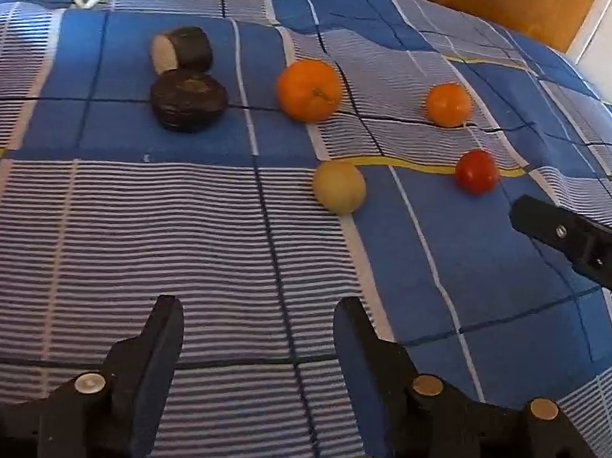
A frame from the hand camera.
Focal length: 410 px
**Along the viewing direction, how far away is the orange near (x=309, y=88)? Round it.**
Maybe 0.23 metres.

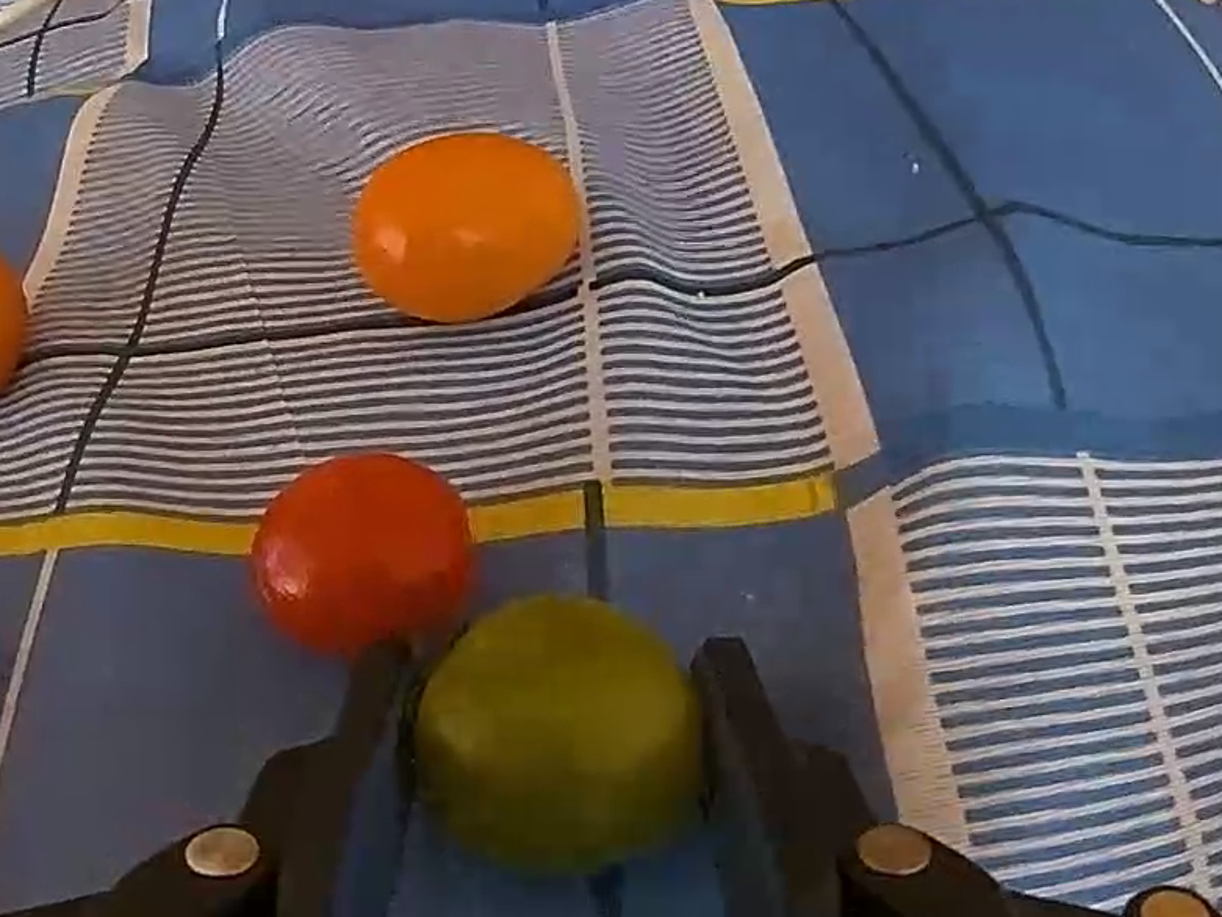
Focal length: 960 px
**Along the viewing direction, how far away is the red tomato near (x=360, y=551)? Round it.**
Maybe 0.12 metres.

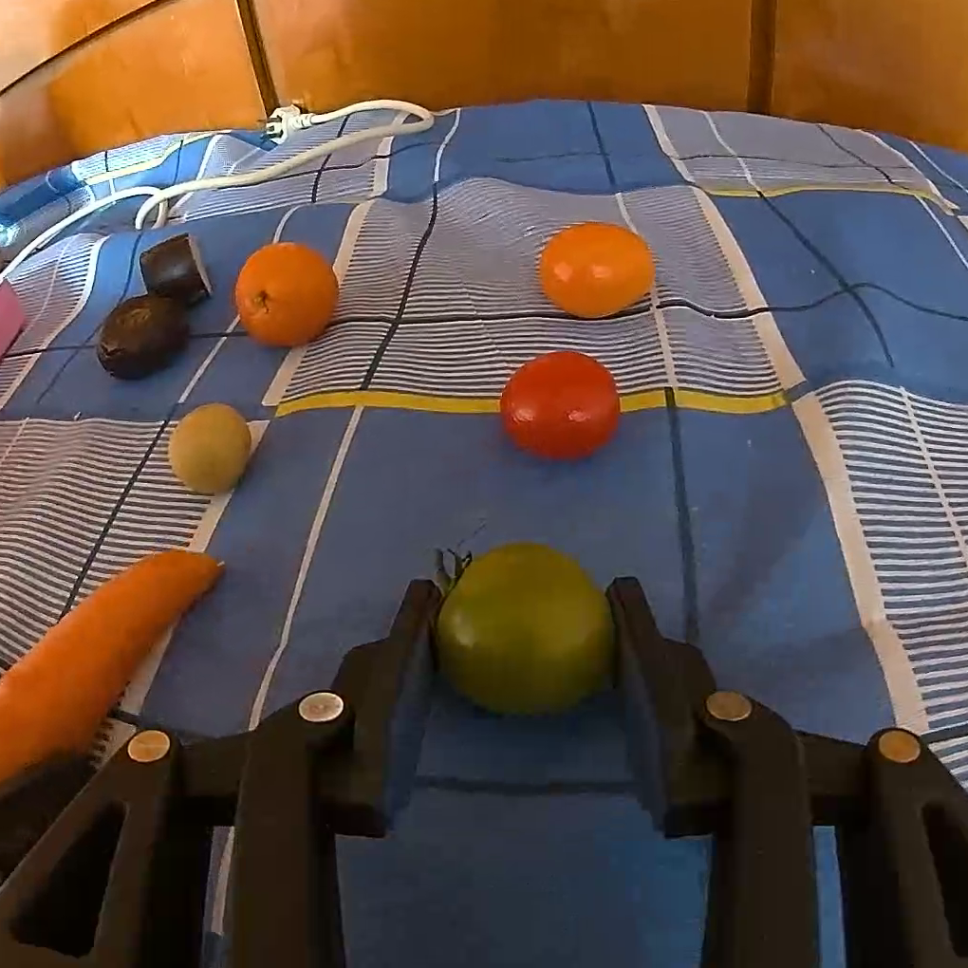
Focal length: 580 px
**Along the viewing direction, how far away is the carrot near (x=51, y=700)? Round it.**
Maybe 0.09 metres.

